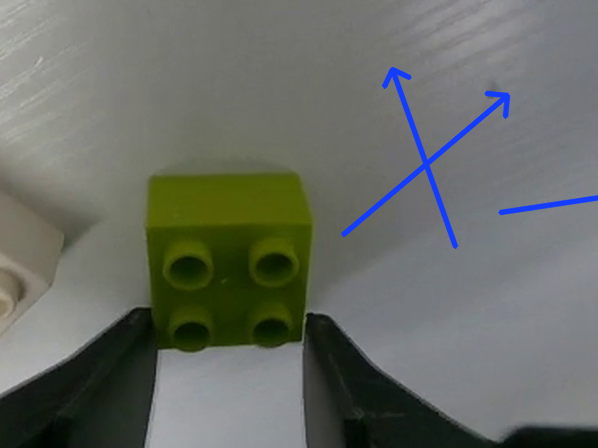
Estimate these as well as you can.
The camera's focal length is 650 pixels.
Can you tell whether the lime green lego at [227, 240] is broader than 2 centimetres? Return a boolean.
true
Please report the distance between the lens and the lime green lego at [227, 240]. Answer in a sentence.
The lime green lego at [227, 240] is at a depth of 12.5 centimetres.
